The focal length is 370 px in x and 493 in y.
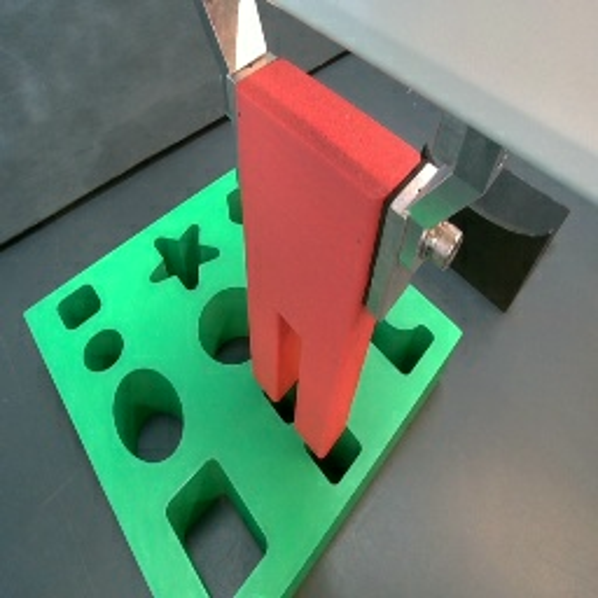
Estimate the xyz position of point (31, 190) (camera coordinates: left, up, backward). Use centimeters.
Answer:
(26.7, 8.5, -37.1)

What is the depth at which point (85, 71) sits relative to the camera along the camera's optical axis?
0.392 m

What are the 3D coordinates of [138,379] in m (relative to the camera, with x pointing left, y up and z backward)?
(0.106, -0.041, -0.252)

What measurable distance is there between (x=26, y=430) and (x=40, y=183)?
0.663ft

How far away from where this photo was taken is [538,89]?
0.060 m

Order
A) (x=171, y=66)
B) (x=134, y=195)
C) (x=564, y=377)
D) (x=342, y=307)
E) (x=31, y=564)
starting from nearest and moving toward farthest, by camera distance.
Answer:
1. (x=342, y=307)
2. (x=31, y=564)
3. (x=564, y=377)
4. (x=134, y=195)
5. (x=171, y=66)

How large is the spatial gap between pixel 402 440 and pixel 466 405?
0.198ft

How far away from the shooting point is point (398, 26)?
70 millimetres

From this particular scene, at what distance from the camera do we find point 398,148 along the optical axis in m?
0.111

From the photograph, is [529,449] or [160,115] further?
[160,115]

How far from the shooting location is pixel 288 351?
20.7 cm

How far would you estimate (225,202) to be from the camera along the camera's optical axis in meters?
0.331

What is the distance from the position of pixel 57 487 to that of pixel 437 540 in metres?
0.266

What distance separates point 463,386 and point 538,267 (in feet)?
0.496

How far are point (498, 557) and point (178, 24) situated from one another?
1.676ft

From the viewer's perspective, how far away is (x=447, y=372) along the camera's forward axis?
0.308m

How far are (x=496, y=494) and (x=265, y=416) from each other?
0.569ft

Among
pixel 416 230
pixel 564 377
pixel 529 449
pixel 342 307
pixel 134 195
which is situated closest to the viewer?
pixel 416 230

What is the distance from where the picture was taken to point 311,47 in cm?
54.4

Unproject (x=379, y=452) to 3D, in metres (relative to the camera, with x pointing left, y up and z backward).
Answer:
(-0.054, -0.069, -0.223)

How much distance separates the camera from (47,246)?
14.48 inches

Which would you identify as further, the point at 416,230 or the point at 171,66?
the point at 171,66

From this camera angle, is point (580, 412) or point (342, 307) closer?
point (342, 307)
